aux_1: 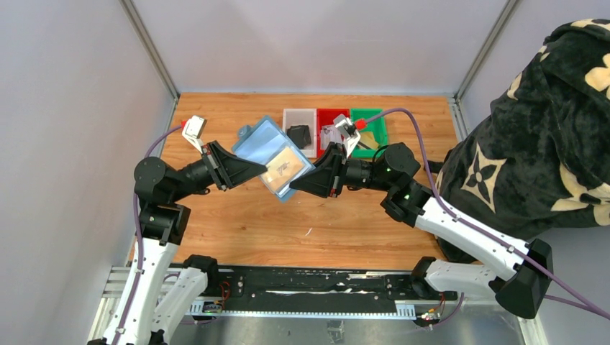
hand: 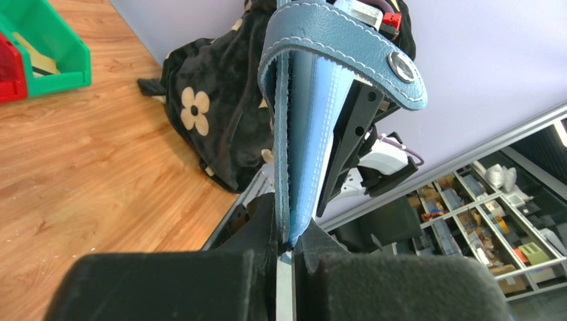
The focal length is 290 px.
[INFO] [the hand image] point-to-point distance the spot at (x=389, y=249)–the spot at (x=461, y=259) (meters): 5.40
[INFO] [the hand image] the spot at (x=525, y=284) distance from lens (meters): 3.86
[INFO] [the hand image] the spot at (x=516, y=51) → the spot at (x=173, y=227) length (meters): 0.88
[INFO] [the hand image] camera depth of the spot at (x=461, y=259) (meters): 0.03
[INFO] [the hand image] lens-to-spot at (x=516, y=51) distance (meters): 0.69
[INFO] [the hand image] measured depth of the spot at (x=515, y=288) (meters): 3.90
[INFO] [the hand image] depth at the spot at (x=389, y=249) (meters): 4.94
